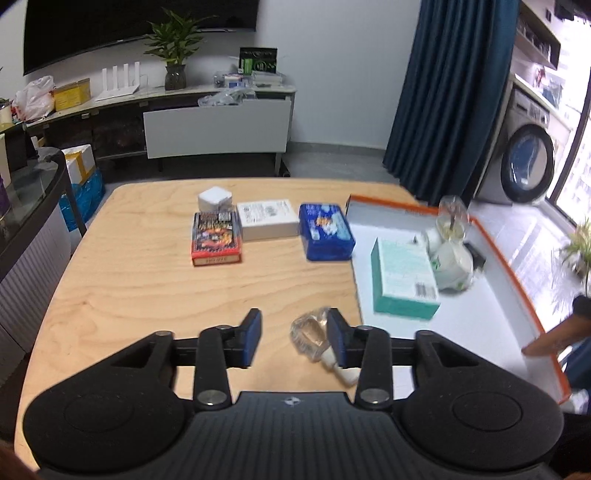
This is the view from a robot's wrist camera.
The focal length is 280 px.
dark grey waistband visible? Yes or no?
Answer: No
Estimate the distance from the camera to the spot at column 184, row 213. Use a full sentence.
Answer: Looking through the camera, the spot at column 184, row 213 is about 39.1 cm away.
Estimate the distance from the camera to the spot at column 419, row 198. Use a full sentence.
Answer: From the lens, the spot at column 419, row 198 is about 136.0 cm away.
Give a pixel on any table, and its distance along the optical axis in cm.
Answer: column 148, row 295, 26.8 cm
